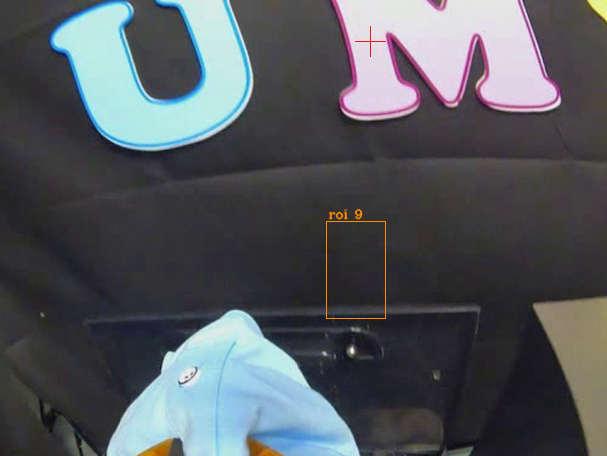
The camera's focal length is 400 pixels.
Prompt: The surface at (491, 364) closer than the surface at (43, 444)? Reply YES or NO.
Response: YES

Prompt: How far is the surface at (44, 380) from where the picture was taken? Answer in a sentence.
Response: The distance from the camera to the surface at (44, 380) comes out to 81.7 centimetres.

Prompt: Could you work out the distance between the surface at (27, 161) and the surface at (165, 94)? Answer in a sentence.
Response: A string stretched from the surface at (27, 161) to the surface at (165, 94) would measure 31.9 centimetres.

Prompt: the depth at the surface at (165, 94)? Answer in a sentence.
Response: From the viewpoint of this photo, the surface at (165, 94) is 55.7 centimetres away.

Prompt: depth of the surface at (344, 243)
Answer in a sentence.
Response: In camera coordinates, the surface at (344, 243) has a depth of 63.9 centimetres.

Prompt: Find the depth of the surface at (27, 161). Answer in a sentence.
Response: The camera is separated from the surface at (27, 161) by 60.9 centimetres.

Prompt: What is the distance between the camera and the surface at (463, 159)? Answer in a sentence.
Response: The surface at (463, 159) has a depth from the camera of 56.9 centimetres.

